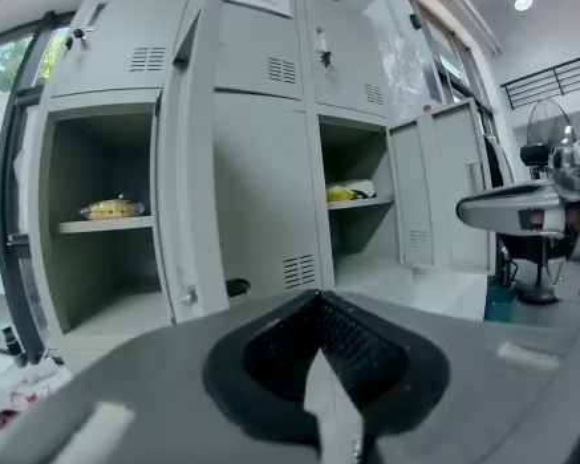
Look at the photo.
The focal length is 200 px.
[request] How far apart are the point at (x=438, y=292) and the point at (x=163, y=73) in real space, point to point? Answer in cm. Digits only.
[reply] 94.3
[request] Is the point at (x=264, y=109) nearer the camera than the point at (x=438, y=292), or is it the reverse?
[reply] point at (x=264, y=109)
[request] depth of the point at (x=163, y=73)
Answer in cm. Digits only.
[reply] 28.1
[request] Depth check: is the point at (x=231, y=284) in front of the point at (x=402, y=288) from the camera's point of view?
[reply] yep
